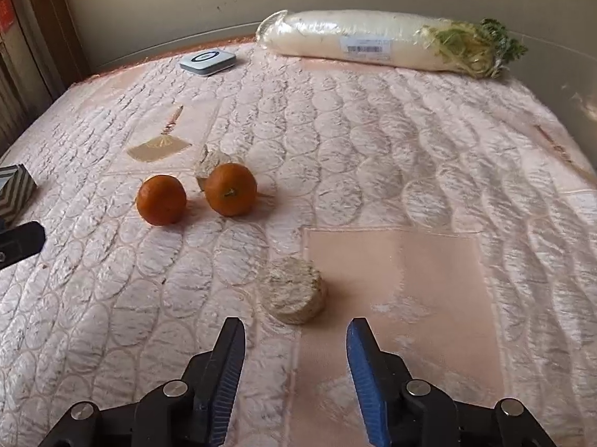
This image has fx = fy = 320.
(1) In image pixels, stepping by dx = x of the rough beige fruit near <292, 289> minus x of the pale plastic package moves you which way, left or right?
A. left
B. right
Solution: A
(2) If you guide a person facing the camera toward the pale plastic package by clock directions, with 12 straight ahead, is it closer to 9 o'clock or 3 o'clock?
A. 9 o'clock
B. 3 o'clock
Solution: A
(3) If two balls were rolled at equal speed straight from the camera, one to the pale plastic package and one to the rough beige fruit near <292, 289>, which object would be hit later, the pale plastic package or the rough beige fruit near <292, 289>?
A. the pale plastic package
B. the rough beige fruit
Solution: A
